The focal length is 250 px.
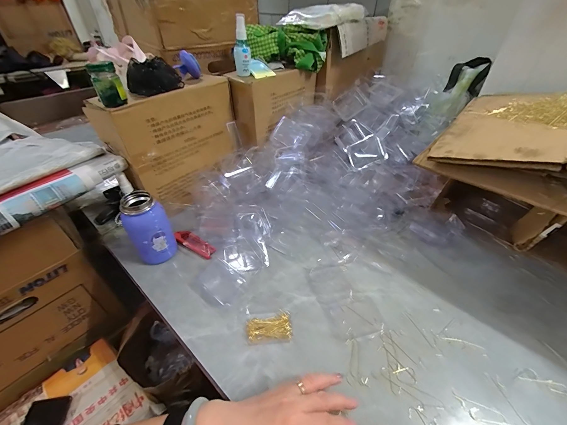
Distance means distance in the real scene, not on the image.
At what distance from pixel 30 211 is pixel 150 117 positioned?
256 millimetres

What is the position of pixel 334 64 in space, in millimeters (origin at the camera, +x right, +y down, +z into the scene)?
(150, -440, 747)

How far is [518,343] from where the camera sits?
0.401 m

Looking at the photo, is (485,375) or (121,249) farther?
(121,249)

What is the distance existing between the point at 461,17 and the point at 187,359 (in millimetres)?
1266

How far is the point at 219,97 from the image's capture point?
605 millimetres

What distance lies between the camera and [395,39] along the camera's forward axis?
89.0 centimetres

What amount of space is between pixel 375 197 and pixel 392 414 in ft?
1.434

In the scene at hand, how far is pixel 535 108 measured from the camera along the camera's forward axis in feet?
1.601

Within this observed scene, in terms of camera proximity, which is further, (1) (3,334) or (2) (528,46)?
(2) (528,46)

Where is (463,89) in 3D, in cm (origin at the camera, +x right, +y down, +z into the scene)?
(53.2, -36.4, 74.0)

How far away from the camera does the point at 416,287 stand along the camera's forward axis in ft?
1.565

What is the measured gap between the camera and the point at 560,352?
0.394 meters

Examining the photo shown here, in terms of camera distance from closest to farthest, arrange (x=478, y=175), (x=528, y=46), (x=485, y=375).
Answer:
(x=485, y=375)
(x=478, y=175)
(x=528, y=46)

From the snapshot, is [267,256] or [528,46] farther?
[528,46]

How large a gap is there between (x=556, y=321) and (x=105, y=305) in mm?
988

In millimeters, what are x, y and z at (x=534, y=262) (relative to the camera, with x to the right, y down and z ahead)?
(535, 106, 535)

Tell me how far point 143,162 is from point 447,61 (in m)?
0.969

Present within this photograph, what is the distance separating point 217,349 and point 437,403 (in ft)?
1.055

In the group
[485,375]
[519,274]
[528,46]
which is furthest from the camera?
[528,46]

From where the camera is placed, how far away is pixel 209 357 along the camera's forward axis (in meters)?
0.387

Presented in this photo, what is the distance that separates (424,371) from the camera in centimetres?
37.0

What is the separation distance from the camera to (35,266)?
50.9 centimetres
